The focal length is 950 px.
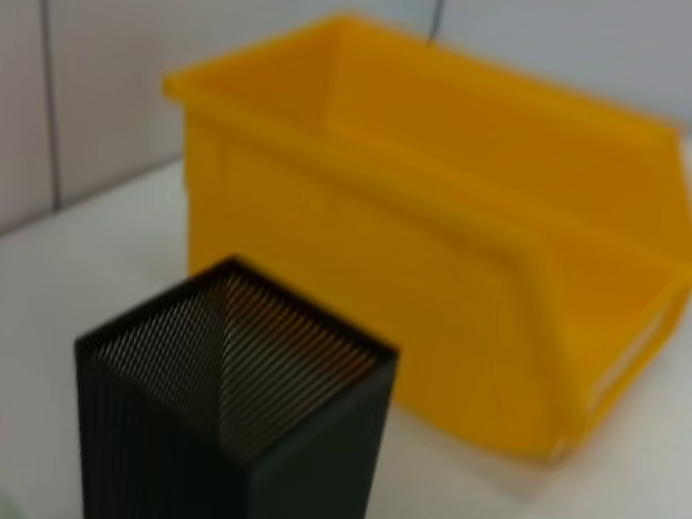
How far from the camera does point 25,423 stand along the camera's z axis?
0.39 metres

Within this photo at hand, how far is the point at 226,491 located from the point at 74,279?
25.5 cm

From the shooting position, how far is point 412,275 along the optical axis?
15.21 inches

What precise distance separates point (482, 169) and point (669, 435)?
0.510 ft

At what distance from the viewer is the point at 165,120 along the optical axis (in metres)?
0.58

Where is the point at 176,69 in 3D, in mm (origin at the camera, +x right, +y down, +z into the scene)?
(-100, -113, 564)

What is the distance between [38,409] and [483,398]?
0.19 meters

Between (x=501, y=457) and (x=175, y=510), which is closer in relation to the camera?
(x=175, y=510)

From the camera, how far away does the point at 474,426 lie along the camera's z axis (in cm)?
40.6

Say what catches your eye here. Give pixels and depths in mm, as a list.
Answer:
- pen holder [231, 505]: 256 mm
- trash can [443, 256]: 371 mm

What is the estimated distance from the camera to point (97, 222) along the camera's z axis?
20.81 inches

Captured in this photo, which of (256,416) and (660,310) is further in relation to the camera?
(660,310)

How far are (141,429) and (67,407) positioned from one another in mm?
146

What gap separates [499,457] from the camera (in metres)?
0.41

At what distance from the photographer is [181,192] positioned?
569 mm

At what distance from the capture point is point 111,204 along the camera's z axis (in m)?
0.55

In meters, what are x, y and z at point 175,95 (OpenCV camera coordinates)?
(-0.075, -0.072, 0.415)

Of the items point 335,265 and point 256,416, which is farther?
point 335,265
